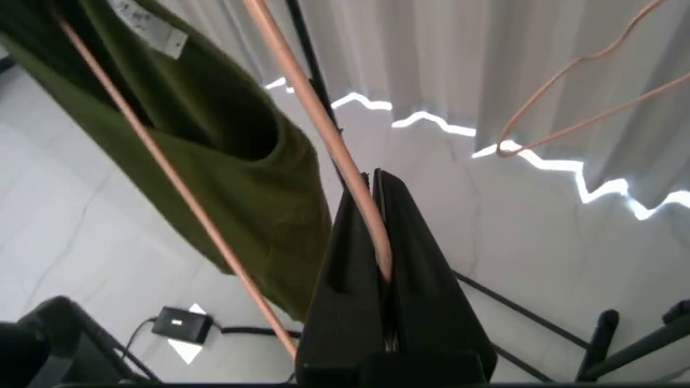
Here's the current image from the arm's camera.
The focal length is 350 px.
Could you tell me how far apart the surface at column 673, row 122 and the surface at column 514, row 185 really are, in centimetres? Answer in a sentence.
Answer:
A string stretched from the surface at column 673, row 122 to the surface at column 514, row 185 would measure 47.7cm.
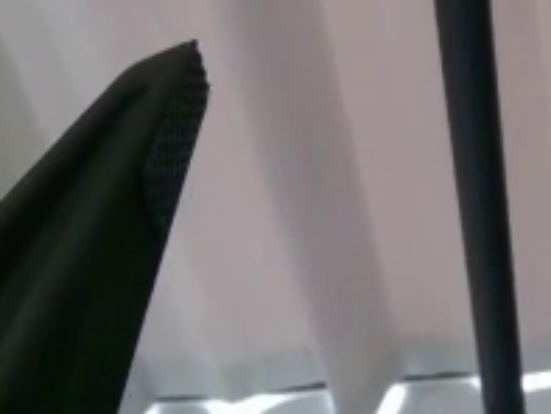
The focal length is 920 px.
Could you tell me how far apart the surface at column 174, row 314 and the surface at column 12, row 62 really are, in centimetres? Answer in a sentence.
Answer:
A string stretched from the surface at column 174, row 314 to the surface at column 12, row 62 would measure 43.9cm.
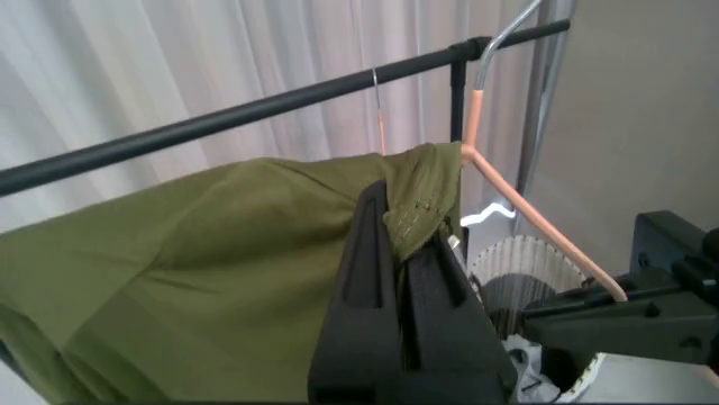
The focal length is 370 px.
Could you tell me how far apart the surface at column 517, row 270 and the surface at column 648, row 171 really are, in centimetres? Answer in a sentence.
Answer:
A string stretched from the surface at column 517, row 270 to the surface at column 648, row 171 would measure 57.1cm.
